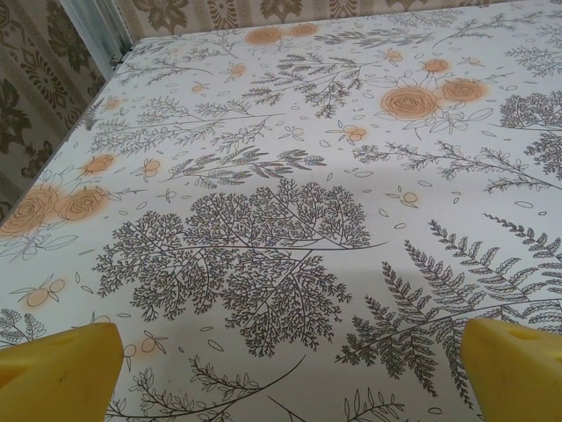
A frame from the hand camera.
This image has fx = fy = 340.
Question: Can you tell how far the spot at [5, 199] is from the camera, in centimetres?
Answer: 30.5 centimetres

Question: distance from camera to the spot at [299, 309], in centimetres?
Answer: 16.3 centimetres

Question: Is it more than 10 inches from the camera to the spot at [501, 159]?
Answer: No

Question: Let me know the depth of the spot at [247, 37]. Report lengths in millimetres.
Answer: 354 millimetres

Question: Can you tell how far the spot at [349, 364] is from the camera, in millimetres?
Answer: 145 millimetres

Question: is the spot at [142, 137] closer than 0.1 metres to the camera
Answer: No

